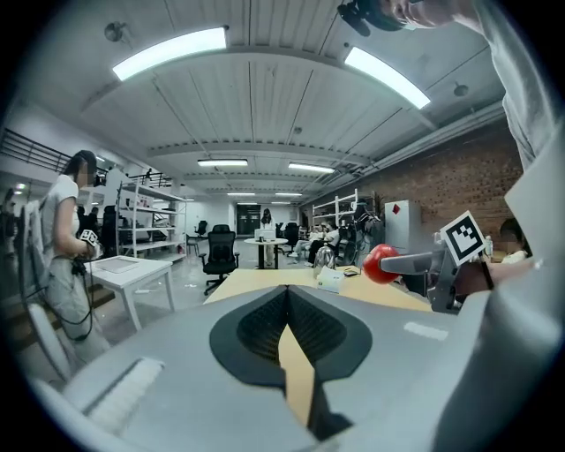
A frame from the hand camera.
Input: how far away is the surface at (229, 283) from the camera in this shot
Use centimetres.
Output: about 76.0 centimetres
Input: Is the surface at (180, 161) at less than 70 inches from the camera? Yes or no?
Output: no
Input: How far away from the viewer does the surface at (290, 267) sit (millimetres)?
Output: about 3329 millimetres
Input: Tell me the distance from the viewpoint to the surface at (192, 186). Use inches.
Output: about 168.7 inches
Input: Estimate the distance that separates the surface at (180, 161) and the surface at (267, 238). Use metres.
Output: about 3.264 metres
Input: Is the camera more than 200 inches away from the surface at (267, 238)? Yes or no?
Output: no
